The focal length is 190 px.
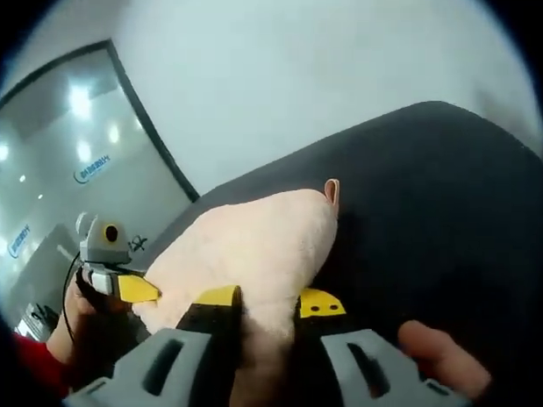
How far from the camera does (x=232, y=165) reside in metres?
0.841

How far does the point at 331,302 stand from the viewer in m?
0.087

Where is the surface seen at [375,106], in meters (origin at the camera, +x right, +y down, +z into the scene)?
(0.311, -0.287, 0.432)

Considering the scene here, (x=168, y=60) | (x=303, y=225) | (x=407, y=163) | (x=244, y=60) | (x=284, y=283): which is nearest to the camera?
(x=284, y=283)

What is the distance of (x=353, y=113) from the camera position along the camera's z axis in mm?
481

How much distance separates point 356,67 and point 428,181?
17.27 inches

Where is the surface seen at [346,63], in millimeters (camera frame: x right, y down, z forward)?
(218, -401, 386)

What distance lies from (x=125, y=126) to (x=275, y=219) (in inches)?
49.58

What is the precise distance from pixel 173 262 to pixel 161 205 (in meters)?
1.022

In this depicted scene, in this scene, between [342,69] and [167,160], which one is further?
[167,160]

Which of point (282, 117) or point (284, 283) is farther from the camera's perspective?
point (282, 117)

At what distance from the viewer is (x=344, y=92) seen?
1.479 ft

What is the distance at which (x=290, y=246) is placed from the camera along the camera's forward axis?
0.115 meters

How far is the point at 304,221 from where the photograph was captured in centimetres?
12.7

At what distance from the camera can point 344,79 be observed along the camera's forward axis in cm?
42.4

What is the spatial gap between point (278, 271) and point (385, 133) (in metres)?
0.358

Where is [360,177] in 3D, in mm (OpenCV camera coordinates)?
(129, -37, 243)

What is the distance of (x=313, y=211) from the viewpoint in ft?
0.436

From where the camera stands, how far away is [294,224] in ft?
0.415

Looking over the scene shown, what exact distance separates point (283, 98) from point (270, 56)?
0.519 ft

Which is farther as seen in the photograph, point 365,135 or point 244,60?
point 244,60

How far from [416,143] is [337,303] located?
27.2cm

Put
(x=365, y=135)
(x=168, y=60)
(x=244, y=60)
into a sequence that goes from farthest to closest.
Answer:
(x=168, y=60) → (x=244, y=60) → (x=365, y=135)
